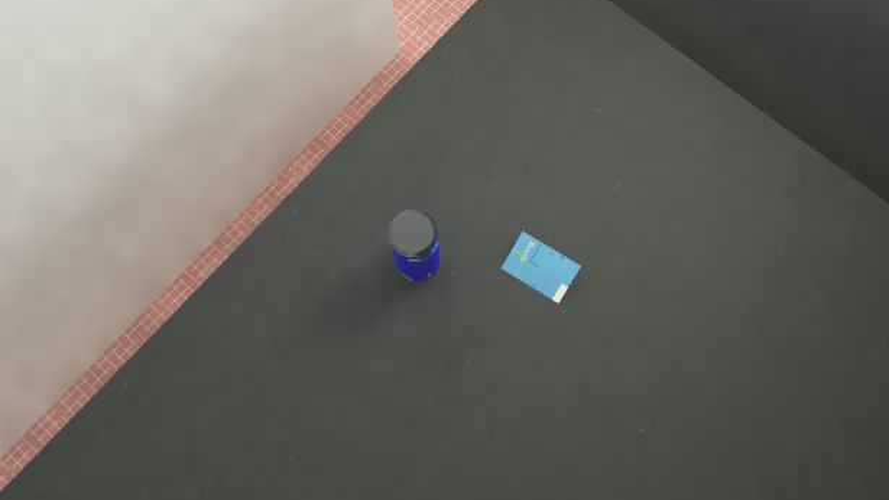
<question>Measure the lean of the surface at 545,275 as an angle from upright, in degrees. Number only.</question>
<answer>60</answer>
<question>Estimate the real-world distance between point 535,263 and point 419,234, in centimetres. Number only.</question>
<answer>18</answer>
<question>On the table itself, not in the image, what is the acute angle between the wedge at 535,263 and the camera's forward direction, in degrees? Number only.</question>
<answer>54</answer>
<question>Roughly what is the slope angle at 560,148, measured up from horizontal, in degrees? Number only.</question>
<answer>0</answer>
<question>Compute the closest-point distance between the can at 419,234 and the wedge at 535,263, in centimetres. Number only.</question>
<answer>8</answer>
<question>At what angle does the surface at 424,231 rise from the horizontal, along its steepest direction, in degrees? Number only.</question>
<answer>0</answer>
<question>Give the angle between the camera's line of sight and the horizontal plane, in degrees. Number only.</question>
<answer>76</answer>
